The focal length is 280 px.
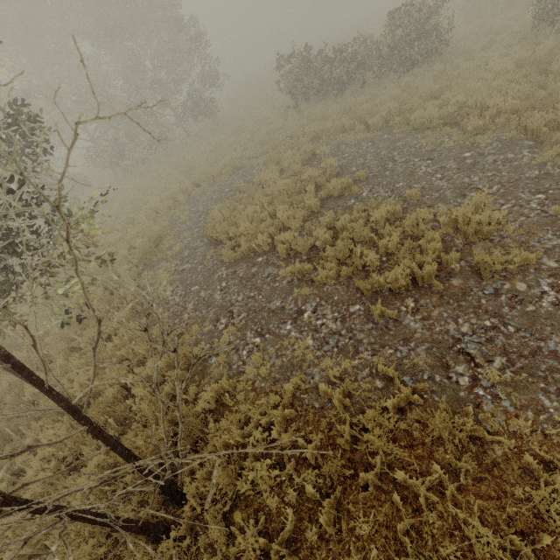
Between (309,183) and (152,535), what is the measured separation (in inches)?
405

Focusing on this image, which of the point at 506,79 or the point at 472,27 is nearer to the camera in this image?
the point at 506,79

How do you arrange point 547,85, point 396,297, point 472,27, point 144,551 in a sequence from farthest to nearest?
1. point 472,27
2. point 547,85
3. point 396,297
4. point 144,551

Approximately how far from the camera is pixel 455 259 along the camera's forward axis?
5652 millimetres

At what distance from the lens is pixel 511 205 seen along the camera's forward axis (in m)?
6.37

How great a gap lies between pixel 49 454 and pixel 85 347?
309 cm

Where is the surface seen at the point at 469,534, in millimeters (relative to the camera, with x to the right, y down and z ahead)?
(2010, 2697, 2971)

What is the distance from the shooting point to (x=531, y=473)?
323cm

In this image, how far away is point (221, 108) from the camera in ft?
110

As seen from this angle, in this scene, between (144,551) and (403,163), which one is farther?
(403,163)

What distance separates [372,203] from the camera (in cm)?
767

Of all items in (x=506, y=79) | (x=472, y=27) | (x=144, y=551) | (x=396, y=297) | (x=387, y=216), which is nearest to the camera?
(x=144, y=551)

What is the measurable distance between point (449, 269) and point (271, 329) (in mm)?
3895

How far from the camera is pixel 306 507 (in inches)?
147

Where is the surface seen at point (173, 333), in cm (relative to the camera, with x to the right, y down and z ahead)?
(-277, 140, 729)

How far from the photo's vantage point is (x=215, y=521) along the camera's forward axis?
3682 millimetres

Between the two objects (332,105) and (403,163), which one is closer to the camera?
(403,163)

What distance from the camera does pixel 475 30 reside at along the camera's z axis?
17391mm

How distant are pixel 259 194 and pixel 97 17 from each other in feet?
62.3

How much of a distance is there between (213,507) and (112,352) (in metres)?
5.10

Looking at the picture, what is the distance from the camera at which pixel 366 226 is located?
305 inches

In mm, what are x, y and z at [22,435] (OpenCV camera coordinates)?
(-6018, 3627, 6539)
